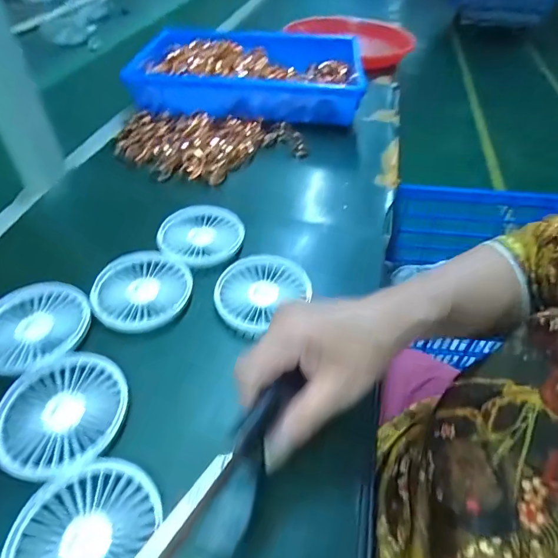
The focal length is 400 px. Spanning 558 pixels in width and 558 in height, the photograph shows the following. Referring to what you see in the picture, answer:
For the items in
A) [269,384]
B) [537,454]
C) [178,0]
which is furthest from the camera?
[178,0]

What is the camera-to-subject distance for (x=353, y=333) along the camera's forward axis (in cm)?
24.3

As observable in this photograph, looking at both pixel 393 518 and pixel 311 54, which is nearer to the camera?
pixel 393 518

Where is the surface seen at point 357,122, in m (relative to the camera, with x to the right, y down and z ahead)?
(0.124, -0.247, 0.630)

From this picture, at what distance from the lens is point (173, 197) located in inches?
22.21

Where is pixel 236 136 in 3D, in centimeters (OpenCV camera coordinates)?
(-5.8, -19.8, 55.5)

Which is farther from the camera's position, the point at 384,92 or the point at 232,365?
the point at 384,92

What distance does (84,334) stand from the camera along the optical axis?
0.340m

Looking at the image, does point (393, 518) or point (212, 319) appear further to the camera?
point (212, 319)

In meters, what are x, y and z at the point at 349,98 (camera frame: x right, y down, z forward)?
(0.103, -0.264, 0.584)

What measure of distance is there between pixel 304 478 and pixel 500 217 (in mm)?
1173

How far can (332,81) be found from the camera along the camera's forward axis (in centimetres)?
70.2

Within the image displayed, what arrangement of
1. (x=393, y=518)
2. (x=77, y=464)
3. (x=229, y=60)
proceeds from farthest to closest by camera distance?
(x=229, y=60) > (x=393, y=518) > (x=77, y=464)

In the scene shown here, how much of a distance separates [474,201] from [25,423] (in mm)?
1196

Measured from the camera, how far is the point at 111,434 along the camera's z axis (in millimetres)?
282

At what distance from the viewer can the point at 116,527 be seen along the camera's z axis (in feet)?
0.810

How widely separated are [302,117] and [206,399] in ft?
1.480

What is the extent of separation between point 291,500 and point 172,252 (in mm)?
248

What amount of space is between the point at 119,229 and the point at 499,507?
534 mm

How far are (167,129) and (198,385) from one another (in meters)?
0.390

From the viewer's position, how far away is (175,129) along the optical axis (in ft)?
1.897

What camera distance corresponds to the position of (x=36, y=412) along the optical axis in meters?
0.294

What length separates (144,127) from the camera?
0.588 meters
